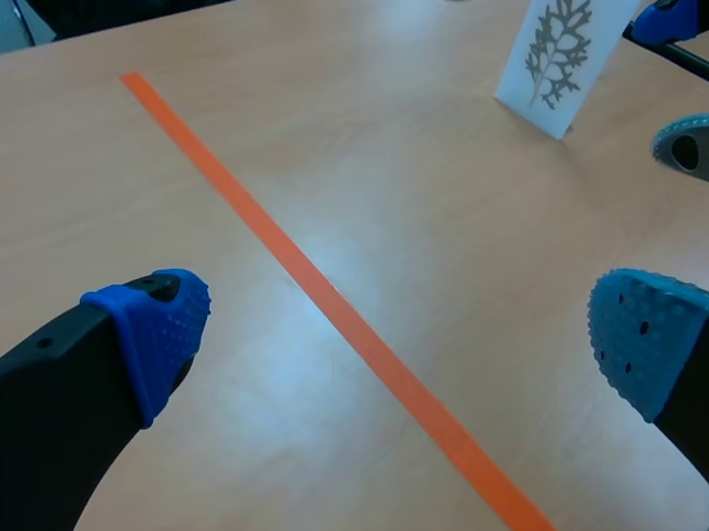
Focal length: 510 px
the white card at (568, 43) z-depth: 43 cm
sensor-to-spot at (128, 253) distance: 36 cm
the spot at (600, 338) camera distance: 11 cm
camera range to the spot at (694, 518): 29 cm
